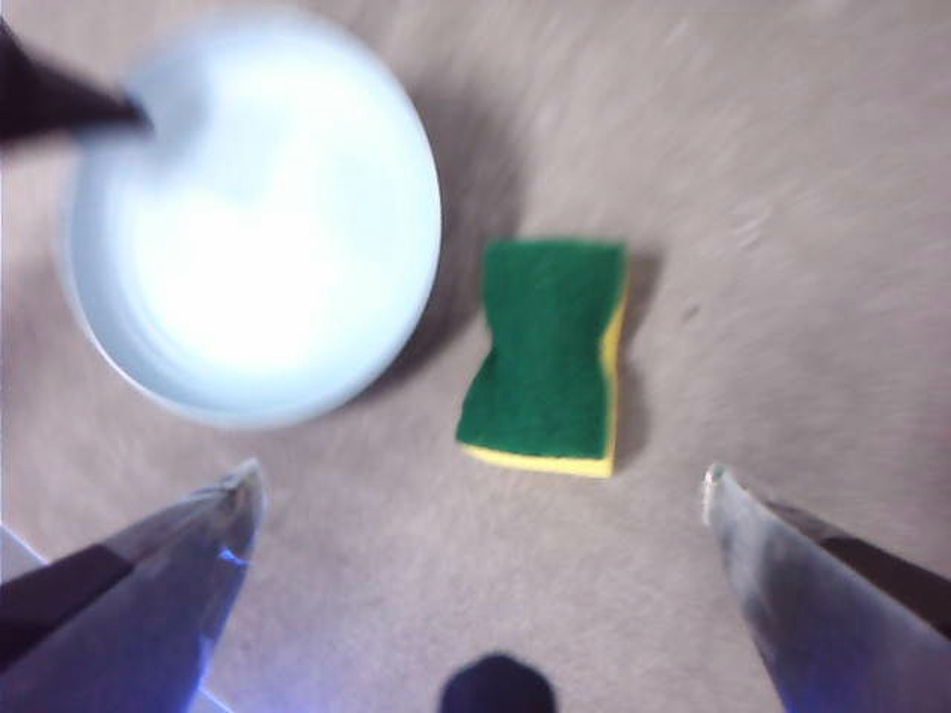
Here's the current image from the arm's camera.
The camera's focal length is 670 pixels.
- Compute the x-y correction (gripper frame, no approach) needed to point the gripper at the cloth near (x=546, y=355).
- Shift 1.0 inches right and 1.3 inches down.
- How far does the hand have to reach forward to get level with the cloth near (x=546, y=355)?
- Looks like 6.0 inches.
